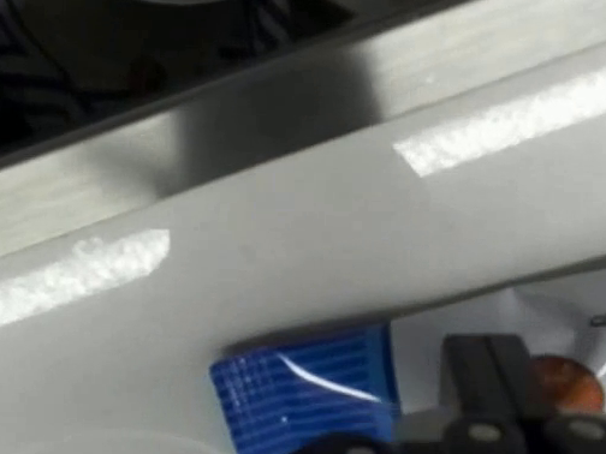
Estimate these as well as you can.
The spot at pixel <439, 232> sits 7.3 inches from the camera.
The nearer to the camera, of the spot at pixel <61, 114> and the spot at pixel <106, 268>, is the spot at pixel <106, 268>.
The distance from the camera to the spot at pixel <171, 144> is 6.9 inches.
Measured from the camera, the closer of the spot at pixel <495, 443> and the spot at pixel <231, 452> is the spot at pixel <495, 443>.
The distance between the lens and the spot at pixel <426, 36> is 6.9 inches.
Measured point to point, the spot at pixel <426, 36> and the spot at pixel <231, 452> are 3.8 inches apart.
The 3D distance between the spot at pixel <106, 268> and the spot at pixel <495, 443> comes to 3.7 inches.
